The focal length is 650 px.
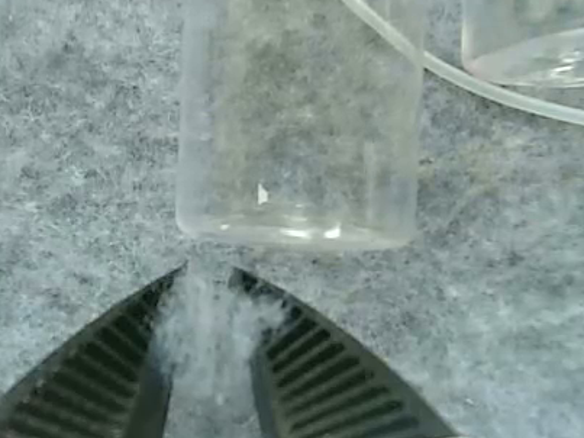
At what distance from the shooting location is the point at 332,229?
137 mm

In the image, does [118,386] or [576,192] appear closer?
[118,386]

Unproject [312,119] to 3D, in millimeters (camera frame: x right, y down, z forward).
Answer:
(4, -21, 139)

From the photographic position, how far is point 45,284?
0.445 ft

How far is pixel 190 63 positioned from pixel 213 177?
26mm

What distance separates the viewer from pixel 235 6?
14.0 cm

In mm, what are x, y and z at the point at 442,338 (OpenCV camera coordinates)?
(30, 24, 138)

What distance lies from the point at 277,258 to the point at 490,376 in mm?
49

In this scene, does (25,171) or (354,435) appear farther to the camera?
(25,171)

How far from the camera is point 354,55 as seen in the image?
0.459 ft

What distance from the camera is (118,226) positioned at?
0.137 metres

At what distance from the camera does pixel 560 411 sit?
5.46 inches

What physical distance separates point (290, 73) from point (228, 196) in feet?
0.097

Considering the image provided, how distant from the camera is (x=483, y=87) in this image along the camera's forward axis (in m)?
0.141

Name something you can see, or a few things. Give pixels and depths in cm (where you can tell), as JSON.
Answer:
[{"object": "clear bottle", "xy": [299, 60]}, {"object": "dip tube", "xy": [516, 93], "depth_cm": 14.1}]

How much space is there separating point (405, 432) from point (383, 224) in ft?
0.179

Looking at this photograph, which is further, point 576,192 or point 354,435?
point 576,192

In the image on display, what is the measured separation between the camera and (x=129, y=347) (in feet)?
0.356
